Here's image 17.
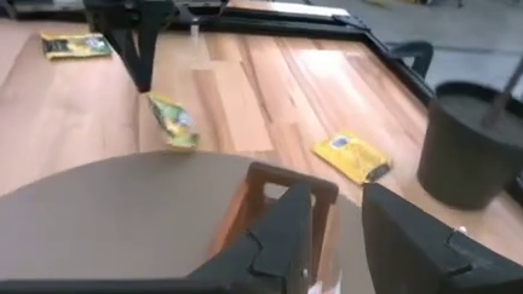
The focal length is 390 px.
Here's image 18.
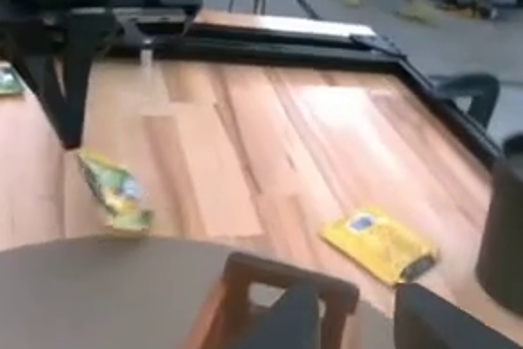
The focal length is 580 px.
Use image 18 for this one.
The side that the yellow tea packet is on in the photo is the right.
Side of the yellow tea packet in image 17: right.
